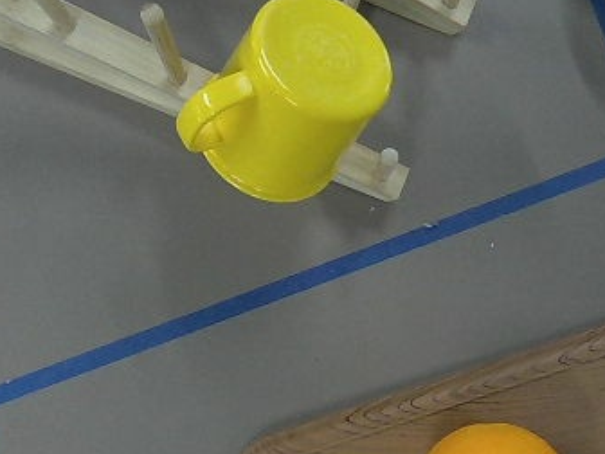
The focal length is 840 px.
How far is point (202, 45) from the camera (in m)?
0.456
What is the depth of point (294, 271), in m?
0.448
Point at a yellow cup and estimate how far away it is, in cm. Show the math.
Location: (274, 123)
Edge pixels: (228, 179), (358, 15)
Size in pixels = √((358 - 228)² + (179 - 15)²) = 209 px
True size ≈ 9.3 cm
Depth = focal length · true size / size in pixels = 840 · 9.3 / 209 = 37.4 cm
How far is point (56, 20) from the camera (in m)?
0.377
